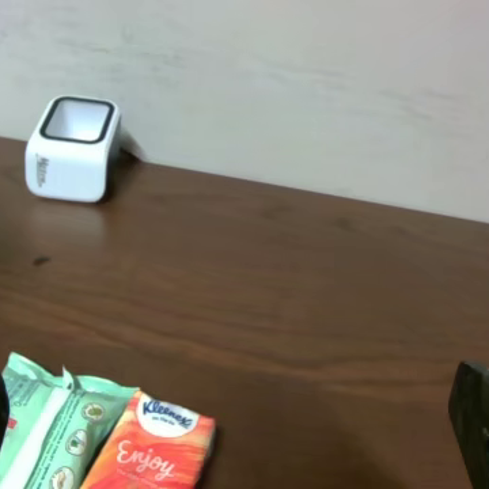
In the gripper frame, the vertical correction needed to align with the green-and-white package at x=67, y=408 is 10.7 cm down.
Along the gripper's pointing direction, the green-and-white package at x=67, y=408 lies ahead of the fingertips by 10.4 cm.
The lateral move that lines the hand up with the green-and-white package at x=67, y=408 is 8.3 cm left.
